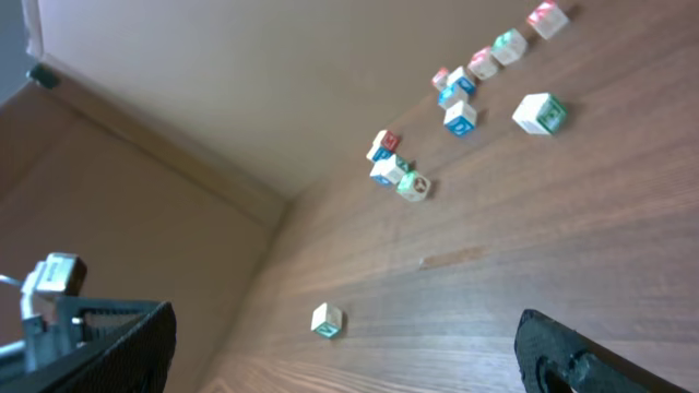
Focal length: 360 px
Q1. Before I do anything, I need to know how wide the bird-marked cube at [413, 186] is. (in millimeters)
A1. Approx. 41 millimeters

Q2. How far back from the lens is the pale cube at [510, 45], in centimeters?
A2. Approx. 47.8 centimeters

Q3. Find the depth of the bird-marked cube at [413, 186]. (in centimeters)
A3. Approx. 48.3 centimeters

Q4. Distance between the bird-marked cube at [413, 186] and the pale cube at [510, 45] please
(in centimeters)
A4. Approx. 23.3 centimeters

